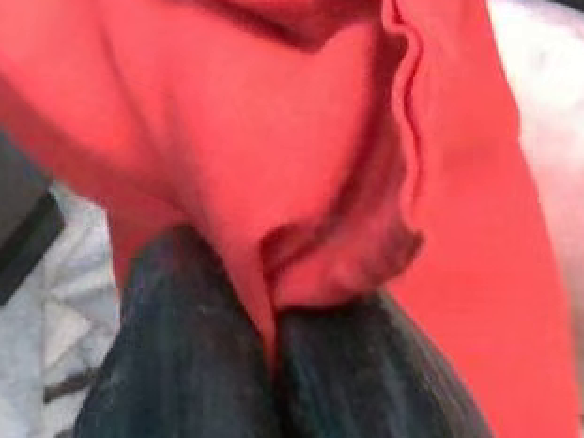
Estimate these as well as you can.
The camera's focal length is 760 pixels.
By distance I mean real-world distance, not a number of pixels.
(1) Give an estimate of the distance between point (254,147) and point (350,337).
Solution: Somewhere around 1.9 cm.
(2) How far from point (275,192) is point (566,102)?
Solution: I get 40.8 cm.
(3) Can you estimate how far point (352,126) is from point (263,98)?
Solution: It comes to 0.9 cm.
